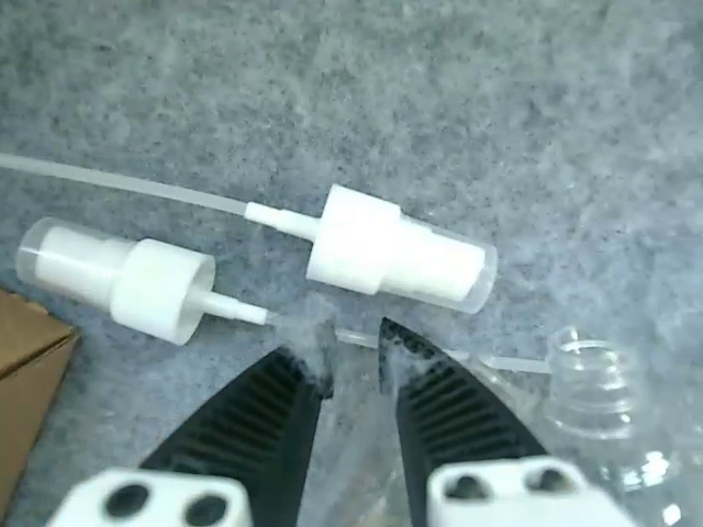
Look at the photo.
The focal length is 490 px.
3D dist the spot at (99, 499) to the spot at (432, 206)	0.090 m
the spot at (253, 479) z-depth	0.083 m
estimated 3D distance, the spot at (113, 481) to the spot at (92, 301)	0.056 m
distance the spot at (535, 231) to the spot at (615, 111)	0.032 m
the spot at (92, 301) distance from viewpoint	0.119 m
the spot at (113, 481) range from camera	0.075 m
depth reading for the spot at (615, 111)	0.115 m
